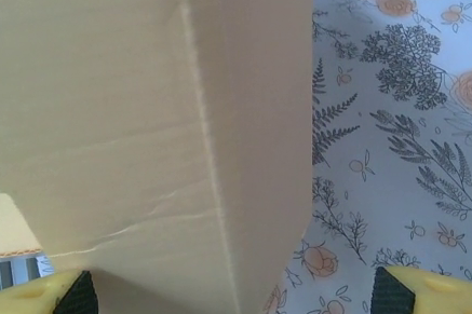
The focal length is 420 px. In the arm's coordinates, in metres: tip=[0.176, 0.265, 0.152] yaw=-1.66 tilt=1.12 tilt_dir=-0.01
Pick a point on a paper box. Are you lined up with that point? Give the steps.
Paper box: at (124, 120)
Spot straight below the gripper: (237, 292)
Error right in the image ≈ -0.012 m
Error up in the image ≈ 0.016 m
Image right, in the arm's axes = (cos(yaw), sin(yaw)) = (cos(-1.66), sin(-1.66)) = (-0.089, -0.996)
Image up, in the arm's axes = (-sin(yaw), cos(yaw)) = (0.996, -0.089)
Move = error right × image right + error up × image up = -0.012 × (-0.089, -0.996) + 0.016 × (0.996, -0.089) = (0.017, 0.011) m
Goal = tip + move = (0.176, 0.265) + (0.017, 0.011) = (0.193, 0.276) m
Length of the move = √(0.017² + 0.011²) = 0.02025 m
Lined up (within 0.02 m)? 0.02025 ≥ 0.02, so no
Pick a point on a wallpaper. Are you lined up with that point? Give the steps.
Wallpaper: at (441, 79)
Spot straight below the gripper: (237, 292)
Error right in the image ≈ 0.127 m
Error up in the image ≈ 0.176 m
Image right, in the arm's axes = (cos(yaw), sin(yaw)) = (cos(-1.66), sin(-1.66)) = (-0.089, -0.996)
Image up, in the arm's axes = (-sin(yaw), cos(yaw)) = (0.996, -0.089)
Move = error right × image right + error up × image up = 0.127 × (-0.089, -0.996) + 0.176 × (0.996, -0.089) = (0.164, -0.142) m
Goal = tip + move = (0.176, 0.265) + (0.164, -0.142) = (0.340, 0.123) m
Length of the move = √(0.164² + (-0.142)²) = 0.217 m
Lined up (within 0.02 m)? 0.217 ≥ 0.02, so no
